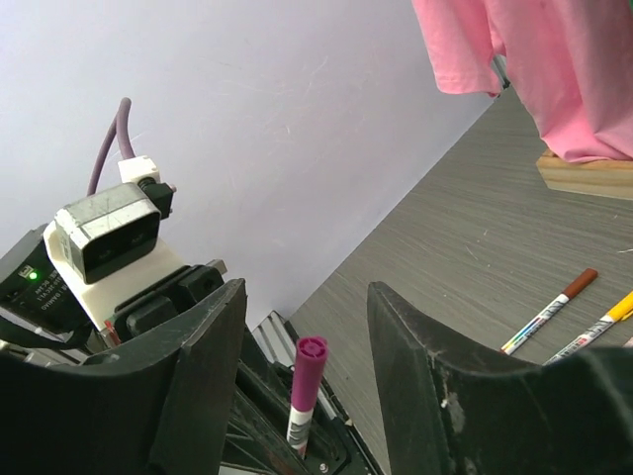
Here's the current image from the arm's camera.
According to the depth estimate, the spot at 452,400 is 5.8 cm from the camera.
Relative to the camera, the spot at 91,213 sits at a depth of 17.8 cm.
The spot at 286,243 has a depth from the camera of 81.4 cm.
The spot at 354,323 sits 65.2 cm from the camera.
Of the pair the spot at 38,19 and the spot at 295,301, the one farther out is the spot at 295,301.
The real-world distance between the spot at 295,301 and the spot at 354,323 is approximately 23.4 cm.
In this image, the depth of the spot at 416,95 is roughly 81.6 cm.
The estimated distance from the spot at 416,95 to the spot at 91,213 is 77.5 cm.
